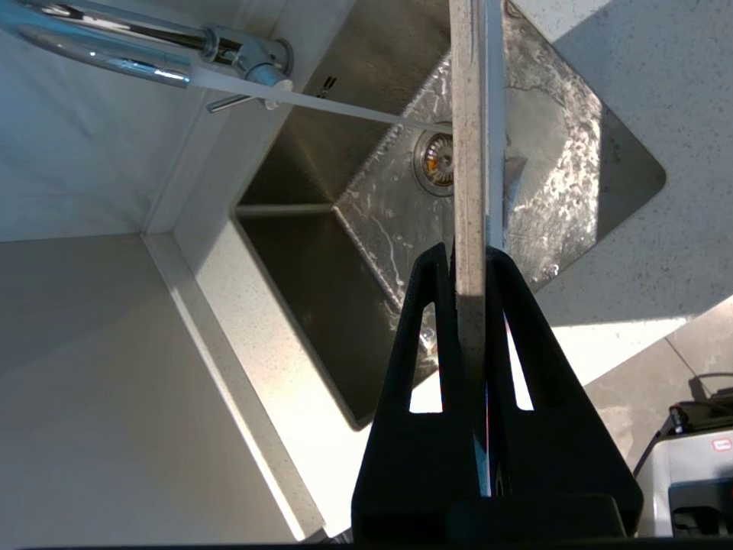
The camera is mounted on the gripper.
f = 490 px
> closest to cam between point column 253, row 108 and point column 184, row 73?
point column 184, row 73
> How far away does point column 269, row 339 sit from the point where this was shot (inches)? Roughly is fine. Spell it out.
thirty-two inches
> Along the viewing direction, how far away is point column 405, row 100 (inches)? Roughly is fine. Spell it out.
thirty-one inches
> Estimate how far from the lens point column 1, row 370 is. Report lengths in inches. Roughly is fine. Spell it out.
twenty-nine inches
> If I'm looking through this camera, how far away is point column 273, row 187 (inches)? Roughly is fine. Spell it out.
thirty-three inches
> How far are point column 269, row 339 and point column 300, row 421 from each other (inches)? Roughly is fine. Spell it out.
six inches
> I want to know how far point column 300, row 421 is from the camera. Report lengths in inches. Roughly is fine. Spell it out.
thirty inches
